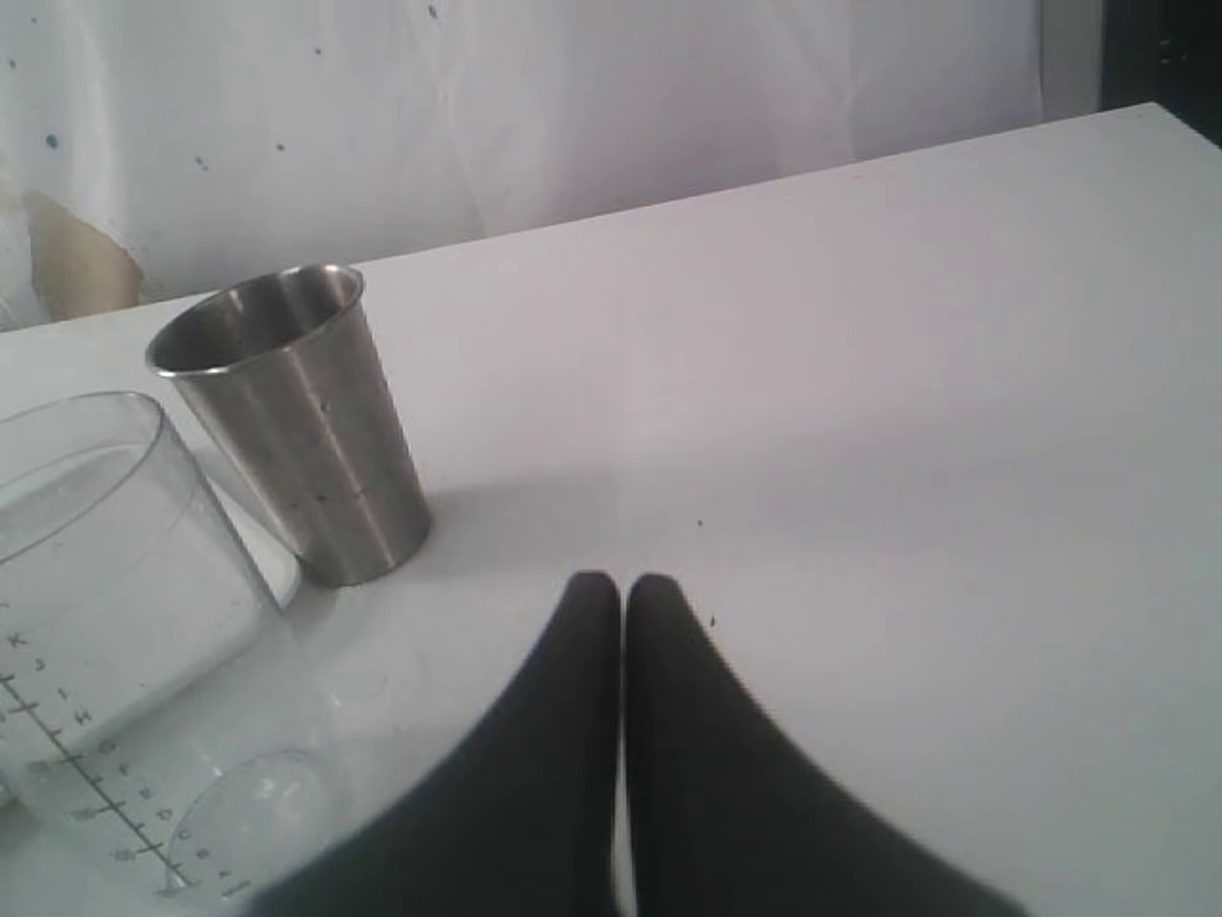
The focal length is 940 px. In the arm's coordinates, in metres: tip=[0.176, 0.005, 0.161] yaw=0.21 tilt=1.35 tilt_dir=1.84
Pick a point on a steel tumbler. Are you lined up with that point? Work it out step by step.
Steel tumbler: at (308, 430)
Where the gripper would land if lowered straight down: below the image
Gap right in the image: about -0.158 m
Gap up in the image: about 0.255 m
Image right, in the arm's axes = (cos(yaw), sin(yaw)) = (cos(0.21), sin(0.21)) = (0.978, 0.208)
Image up, in the arm's axes = (-sin(yaw), cos(yaw)) = (-0.208, 0.978)
Move = gap right * image right + gap up * image up = -0.158 * (0.978, 0.208) + 0.255 * (-0.208, 0.978) = (-0.208, 0.217) m
Goal = tip + move = (0.176, 0.005) + (-0.208, 0.217) = (-0.032, 0.222) m
Distance to move = sqrt((-0.208)^2 + 0.217^2) = 0.301 m
Lined up (within 0.02 m)? 0.301 >= 0.02, so no
